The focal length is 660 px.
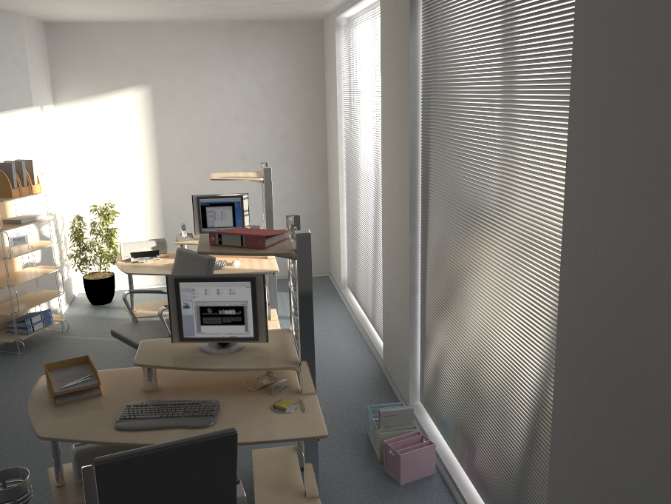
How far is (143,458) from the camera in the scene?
7.34 feet

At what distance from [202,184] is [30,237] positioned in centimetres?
202

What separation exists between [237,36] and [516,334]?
18.0ft

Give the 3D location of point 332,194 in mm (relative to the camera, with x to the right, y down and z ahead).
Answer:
(-29, -662, 7518)

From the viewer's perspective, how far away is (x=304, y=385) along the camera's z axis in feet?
10.9

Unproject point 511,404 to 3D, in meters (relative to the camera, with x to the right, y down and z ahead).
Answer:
(0.81, 0.70, 3.03)

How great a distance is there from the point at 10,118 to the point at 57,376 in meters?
3.64

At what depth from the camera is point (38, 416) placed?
3.17 metres

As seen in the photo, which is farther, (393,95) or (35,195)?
(35,195)

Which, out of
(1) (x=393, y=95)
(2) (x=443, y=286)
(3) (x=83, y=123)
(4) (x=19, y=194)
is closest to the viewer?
(2) (x=443, y=286)

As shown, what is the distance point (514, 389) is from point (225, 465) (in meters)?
1.36

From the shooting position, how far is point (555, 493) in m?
2.51

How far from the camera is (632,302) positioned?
6.35 ft

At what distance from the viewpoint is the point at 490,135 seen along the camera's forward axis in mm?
3076

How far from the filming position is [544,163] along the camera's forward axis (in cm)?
257

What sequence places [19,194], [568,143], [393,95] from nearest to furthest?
1. [568,143]
2. [393,95]
3. [19,194]

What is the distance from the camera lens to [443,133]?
12.3ft

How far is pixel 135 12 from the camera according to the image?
6246 millimetres

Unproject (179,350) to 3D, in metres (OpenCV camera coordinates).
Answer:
(-0.84, 0.53, 3.52)

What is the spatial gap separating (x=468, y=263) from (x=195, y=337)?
1499mm

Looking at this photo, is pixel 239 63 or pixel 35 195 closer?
pixel 35 195

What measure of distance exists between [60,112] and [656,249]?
6.79 meters
